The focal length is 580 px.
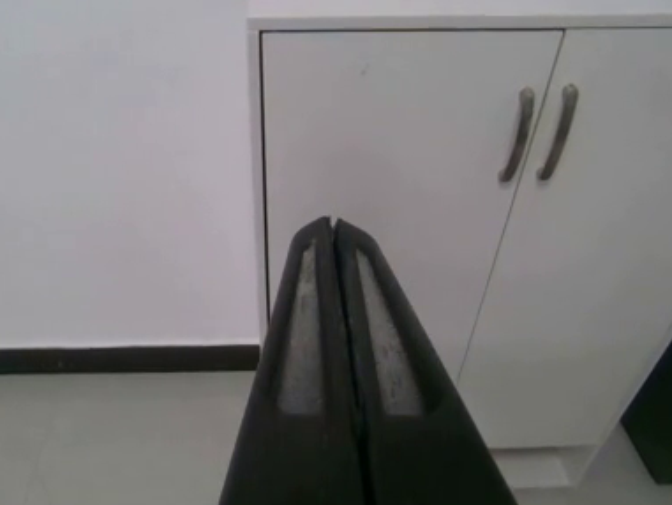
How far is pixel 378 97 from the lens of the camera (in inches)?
18.02

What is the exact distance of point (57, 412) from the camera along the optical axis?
94.6 cm

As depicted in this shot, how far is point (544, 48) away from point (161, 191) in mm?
533

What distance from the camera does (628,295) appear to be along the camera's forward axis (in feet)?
2.116

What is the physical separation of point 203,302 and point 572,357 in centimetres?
55.2

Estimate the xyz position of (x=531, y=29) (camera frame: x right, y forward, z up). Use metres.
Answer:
(0.144, 0.444, 0.165)

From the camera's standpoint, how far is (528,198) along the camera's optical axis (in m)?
0.545

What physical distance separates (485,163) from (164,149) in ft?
1.425

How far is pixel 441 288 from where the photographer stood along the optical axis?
1.998 feet

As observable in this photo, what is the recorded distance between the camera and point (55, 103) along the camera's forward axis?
699 mm

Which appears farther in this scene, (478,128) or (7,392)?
(7,392)

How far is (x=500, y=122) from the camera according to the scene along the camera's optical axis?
490mm

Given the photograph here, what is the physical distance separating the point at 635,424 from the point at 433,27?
81.1cm

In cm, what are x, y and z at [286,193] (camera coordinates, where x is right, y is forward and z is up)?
(-4.4, 50.0, 5.1)

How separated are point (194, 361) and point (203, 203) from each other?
336 millimetres

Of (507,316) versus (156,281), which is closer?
(507,316)

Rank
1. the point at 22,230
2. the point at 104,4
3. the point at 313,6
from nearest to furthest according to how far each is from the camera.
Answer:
the point at 313,6 < the point at 104,4 < the point at 22,230

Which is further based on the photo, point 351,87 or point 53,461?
point 53,461

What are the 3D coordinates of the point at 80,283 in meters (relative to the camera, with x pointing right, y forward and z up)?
(-0.408, 0.888, -0.049)

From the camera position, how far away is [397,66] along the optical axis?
0.444m

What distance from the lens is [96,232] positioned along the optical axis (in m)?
0.829

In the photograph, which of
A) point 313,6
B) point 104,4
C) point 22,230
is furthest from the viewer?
point 22,230

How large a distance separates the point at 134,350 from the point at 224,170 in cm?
40.0
